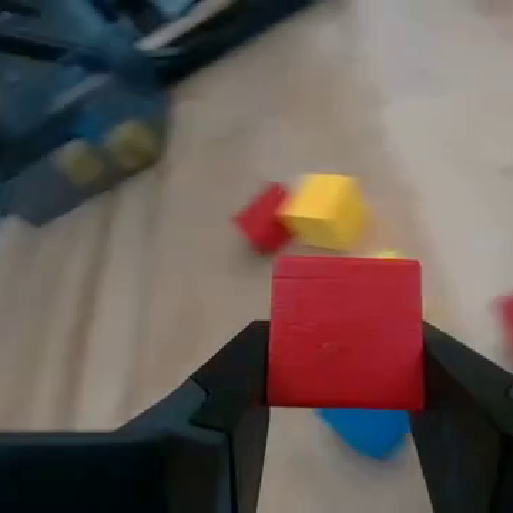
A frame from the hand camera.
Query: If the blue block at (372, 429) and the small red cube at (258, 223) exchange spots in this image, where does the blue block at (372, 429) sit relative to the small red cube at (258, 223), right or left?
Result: Left
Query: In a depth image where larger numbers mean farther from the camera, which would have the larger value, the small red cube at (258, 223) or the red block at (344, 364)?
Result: The small red cube
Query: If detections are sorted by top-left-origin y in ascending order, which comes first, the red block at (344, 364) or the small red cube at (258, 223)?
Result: The small red cube
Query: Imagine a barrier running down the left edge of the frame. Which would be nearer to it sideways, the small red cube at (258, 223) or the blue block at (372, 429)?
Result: The small red cube
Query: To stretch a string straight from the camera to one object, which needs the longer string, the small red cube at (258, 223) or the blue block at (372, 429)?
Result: The small red cube
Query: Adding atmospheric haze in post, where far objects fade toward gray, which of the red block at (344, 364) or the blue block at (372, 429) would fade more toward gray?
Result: The blue block
